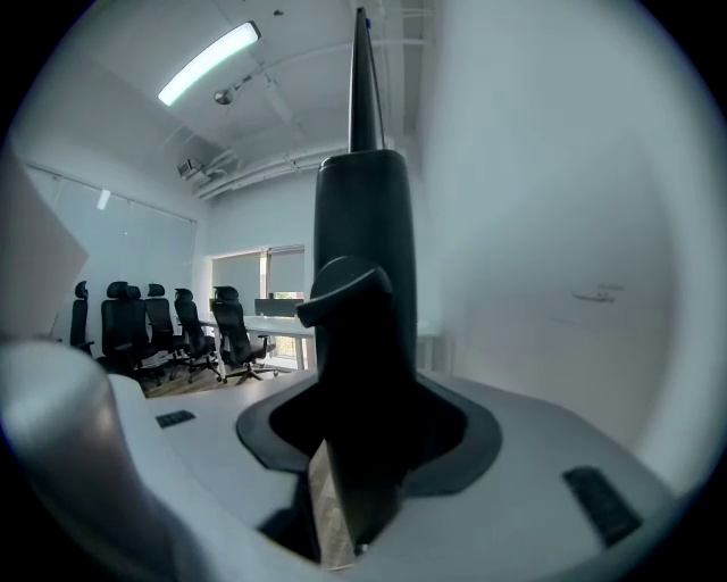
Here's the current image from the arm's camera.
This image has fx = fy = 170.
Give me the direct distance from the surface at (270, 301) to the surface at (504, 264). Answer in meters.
About 2.367 m

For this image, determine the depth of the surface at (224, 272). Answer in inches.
About 94.2 in

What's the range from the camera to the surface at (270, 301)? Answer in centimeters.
About 206.0 cm

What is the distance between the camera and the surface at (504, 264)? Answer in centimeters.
About 58.1 cm

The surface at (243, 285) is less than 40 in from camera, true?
No

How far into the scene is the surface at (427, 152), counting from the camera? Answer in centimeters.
About 147.4 cm

